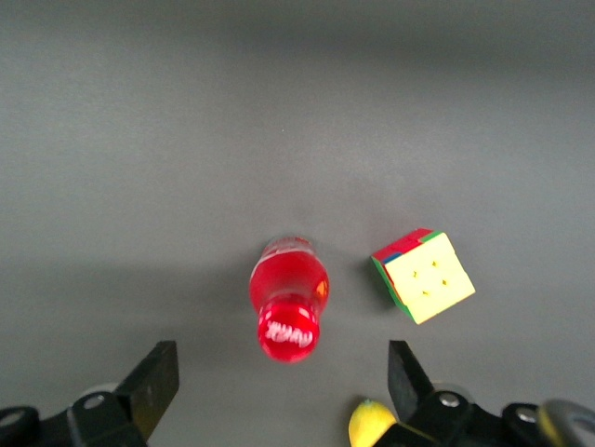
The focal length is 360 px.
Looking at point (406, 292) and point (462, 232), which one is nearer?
point (406, 292)

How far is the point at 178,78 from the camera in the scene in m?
0.321

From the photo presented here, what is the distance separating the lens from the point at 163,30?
1.041ft

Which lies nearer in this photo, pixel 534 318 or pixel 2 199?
pixel 2 199

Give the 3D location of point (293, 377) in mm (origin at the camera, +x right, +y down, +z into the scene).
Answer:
(-8, 148, 344)

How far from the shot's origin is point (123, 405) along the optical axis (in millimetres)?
105

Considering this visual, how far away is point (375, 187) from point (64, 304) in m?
0.309

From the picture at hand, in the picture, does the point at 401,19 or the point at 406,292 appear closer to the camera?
the point at 406,292

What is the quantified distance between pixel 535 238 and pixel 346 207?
0.616 ft

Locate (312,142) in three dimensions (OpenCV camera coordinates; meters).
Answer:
(0.010, -0.074, 0.329)

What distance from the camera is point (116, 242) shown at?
0.328m

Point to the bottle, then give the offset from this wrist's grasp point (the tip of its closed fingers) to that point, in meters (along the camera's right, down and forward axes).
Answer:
(289, 304), offset (0.004, -0.018, 0.005)

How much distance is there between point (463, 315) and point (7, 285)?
43.0cm

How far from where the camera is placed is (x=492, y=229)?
1.123ft

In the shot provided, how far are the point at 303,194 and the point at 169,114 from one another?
0.141m

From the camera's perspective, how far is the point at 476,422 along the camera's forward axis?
91mm

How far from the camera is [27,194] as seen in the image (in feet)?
1.057

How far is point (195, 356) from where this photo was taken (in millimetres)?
339

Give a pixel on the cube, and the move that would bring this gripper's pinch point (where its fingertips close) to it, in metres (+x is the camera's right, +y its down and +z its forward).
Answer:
(422, 277), offset (0.107, -0.011, 0.133)
